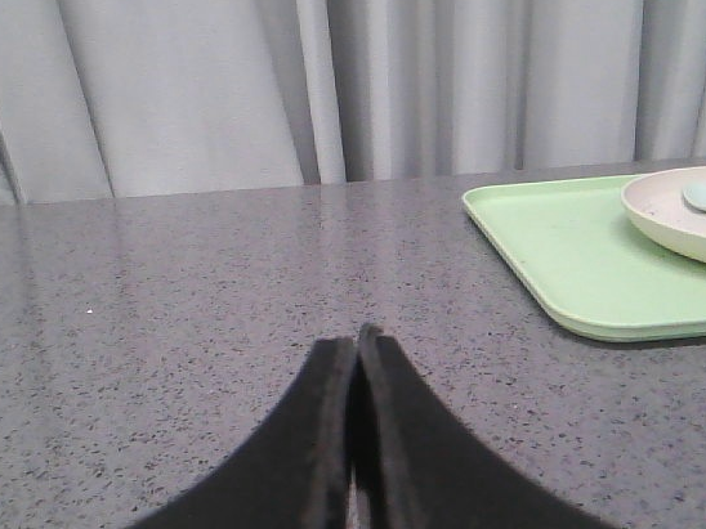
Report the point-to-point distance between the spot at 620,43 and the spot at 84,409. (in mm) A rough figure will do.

582 mm

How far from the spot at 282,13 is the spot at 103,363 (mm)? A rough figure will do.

396 mm

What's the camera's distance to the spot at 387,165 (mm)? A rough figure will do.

654 mm

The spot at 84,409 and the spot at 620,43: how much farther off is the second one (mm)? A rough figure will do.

324 mm

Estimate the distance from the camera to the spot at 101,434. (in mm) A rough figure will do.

279 mm

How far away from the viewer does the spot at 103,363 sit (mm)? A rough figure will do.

335 mm

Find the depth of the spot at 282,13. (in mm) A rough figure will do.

596 mm

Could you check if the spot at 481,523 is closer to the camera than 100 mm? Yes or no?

yes

